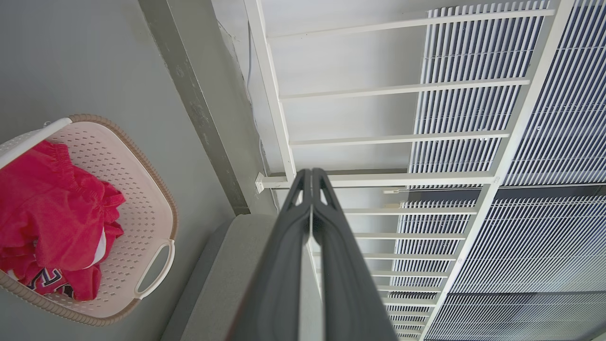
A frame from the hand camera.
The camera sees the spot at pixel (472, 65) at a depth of 26.5 inches.
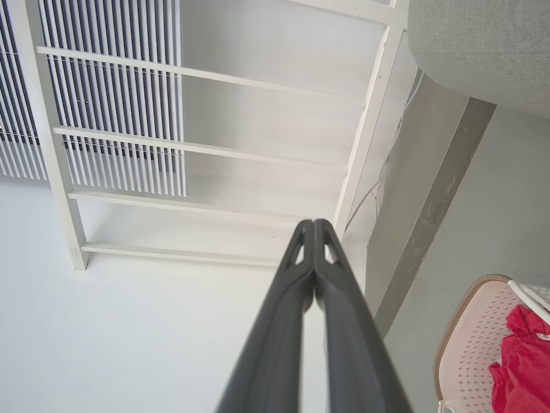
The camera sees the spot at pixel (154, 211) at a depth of 41.1 inches.
